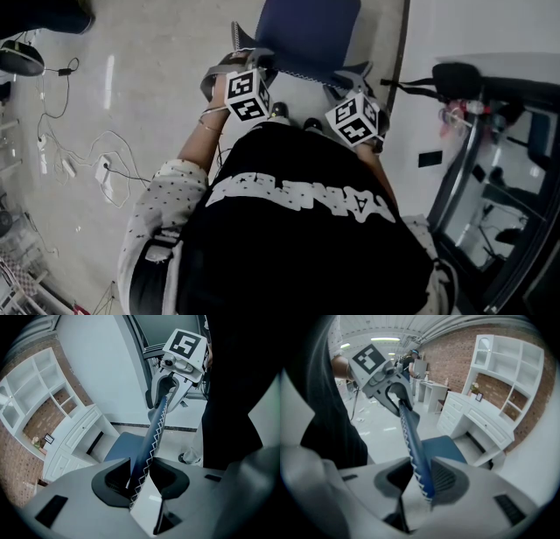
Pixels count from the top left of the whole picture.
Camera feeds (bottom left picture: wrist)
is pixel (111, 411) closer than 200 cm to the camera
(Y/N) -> Y
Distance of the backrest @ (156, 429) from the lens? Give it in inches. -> I'd say 4.6 in.
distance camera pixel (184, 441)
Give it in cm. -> Looks like 83.5 cm.
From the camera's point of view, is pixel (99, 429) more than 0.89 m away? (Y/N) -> Y
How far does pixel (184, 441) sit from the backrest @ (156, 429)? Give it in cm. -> Just about 97.5 cm.
